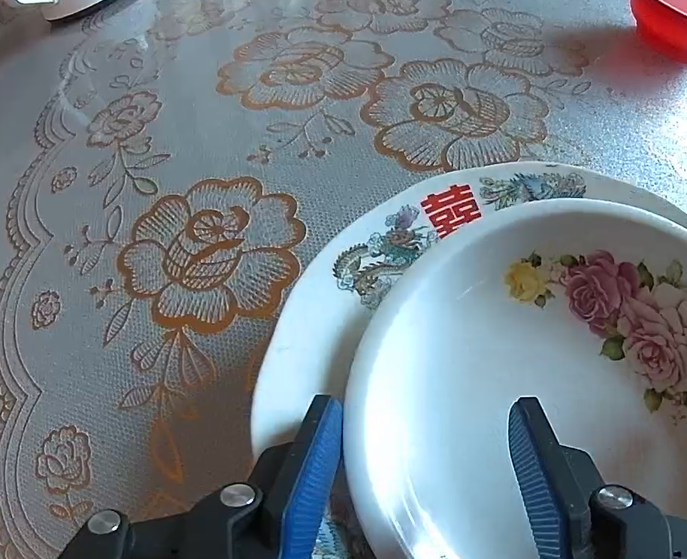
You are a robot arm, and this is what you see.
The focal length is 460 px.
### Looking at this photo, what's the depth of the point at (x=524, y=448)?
~3.7 inches.

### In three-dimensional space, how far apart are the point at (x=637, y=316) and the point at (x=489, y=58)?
~8.6 inches.

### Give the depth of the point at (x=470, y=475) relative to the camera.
~5.1 inches.

